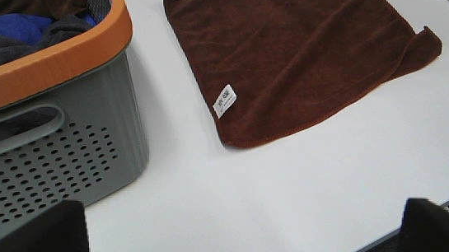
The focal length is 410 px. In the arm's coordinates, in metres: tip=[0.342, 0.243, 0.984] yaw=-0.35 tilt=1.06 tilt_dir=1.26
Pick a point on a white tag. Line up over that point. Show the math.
White tag: pixel (226, 99)
Spot straight below the gripper: below the image
Gap right in the image ≈ -0.028 m
Gap up in the image ≈ 0.267 m
Image right, in the arm's axes = (cos(yaw), sin(yaw)) = (cos(-0.35), sin(-0.35)) = (0.939, -0.343)
Image up, in the arm's axes = (-sin(yaw), cos(yaw)) = (0.343, 0.939)
Move = gap right * image right + gap up * image up = -0.028 * (0.939, -0.343) + 0.267 * (0.343, 0.939) = (0.065, 0.260) m
Goal = tip + move = (0.342, 0.243) + (0.065, 0.260) = (0.407, 0.503) m
Distance to move = sqrt(0.065^2 + 0.260^2) = 0.268 m
Lined up to begin with (within 0.02 m)? 0.268 >= 0.02, so no
